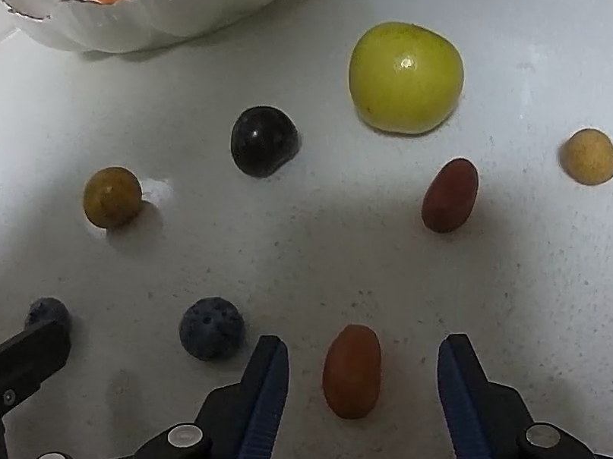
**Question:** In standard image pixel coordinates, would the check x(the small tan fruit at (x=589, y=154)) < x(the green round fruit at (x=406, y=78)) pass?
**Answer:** no

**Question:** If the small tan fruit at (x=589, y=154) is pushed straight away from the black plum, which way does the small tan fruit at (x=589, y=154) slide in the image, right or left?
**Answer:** right

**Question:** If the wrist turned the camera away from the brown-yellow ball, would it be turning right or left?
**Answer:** right

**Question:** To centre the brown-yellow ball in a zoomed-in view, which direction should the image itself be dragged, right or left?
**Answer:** right

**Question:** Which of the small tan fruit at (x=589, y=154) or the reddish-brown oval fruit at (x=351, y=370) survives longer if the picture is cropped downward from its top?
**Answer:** the reddish-brown oval fruit

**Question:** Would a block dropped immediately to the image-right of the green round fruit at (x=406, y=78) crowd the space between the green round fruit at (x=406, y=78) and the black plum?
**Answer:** no

